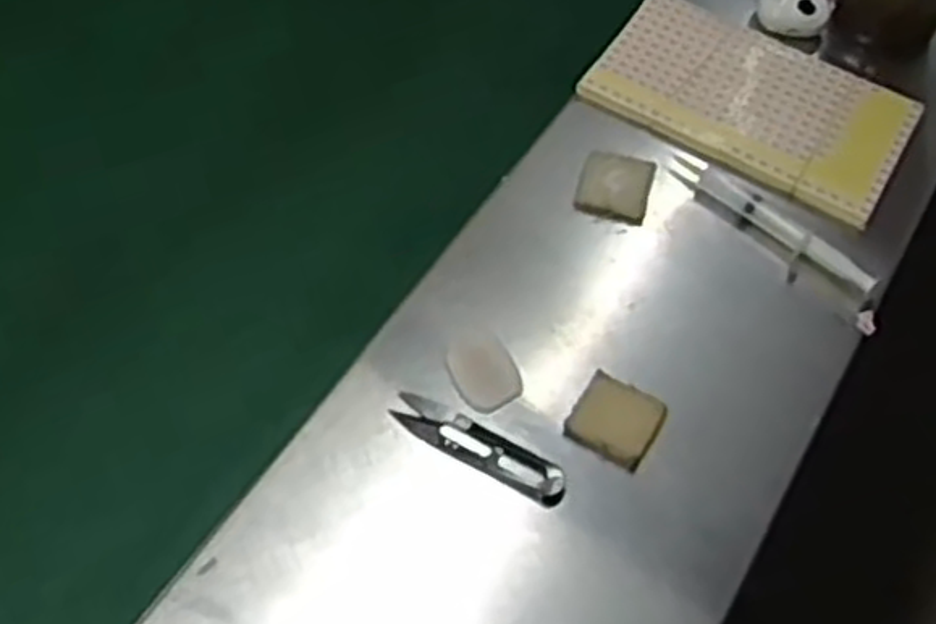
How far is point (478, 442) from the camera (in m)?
0.581
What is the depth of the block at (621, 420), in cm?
60.2
